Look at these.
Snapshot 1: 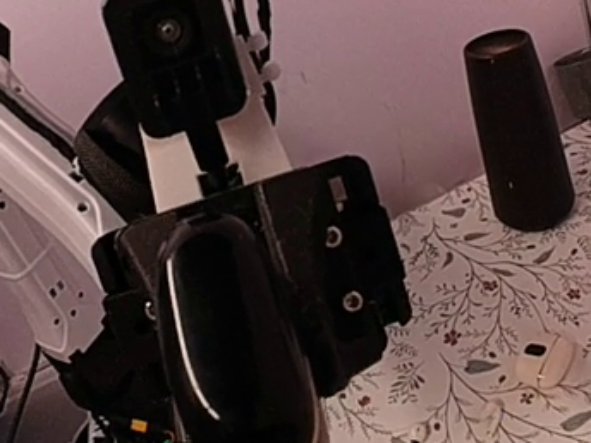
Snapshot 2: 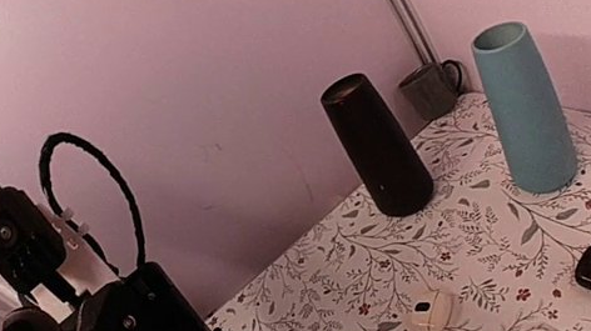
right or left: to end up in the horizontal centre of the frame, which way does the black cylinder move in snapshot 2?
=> Left.
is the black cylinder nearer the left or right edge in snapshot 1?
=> Right.
